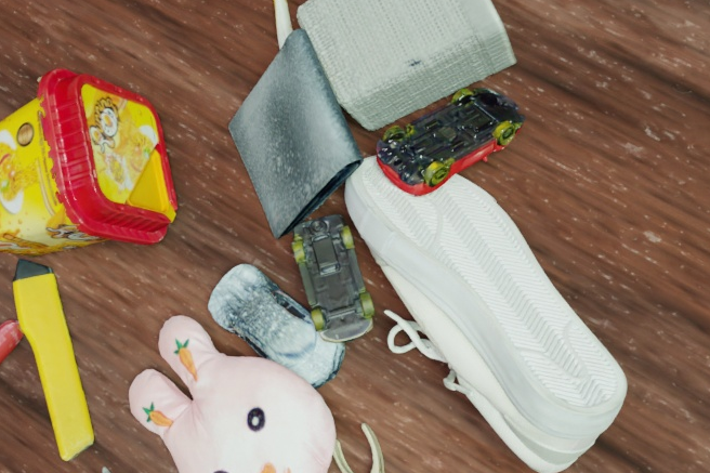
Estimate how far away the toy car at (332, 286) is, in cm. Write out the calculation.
Endpoints: (314, 218), (351, 340)
True span ≈ 8.6 cm
Apparent span = √((351 - 314)² + (340 - 218)²) = 127 px
Focal length ≈ 990 px
Distance from the camera = focal length × true span / apparent span = 990 × 8.6 / 127 = 67.0 cm
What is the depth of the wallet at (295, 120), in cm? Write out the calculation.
Endpoints: (302, 29), (275, 237)
True span ≈ 14.0 cm
Apparent span = √((302 - 275)² + (237 - 29)²) = 210 px
Distance from the camera = focal length × true span / apparent span = 990 × 14.0 / 210 = 66.0 cm
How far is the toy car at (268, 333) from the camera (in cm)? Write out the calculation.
Endpoints: (218, 281), (335, 376)
True span ≈ 10.3 cm
Apparent span = √((335 - 218)² + (376 - 281)²) = 151 px
Distance from the camera = focal length × true span / apparent span = 990 × 10.3 / 151 = 67.5 cm
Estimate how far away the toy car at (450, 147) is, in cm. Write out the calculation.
Endpoints: (384, 175), (508, 99)
True span ≈ 9.6 cm
Apparent span = √((508 - 384)² + (175 - 99)²) = 145 px
Distance from the camera = focal length × true span / apparent span = 990 × 9.6 / 145 = 65.5 cm
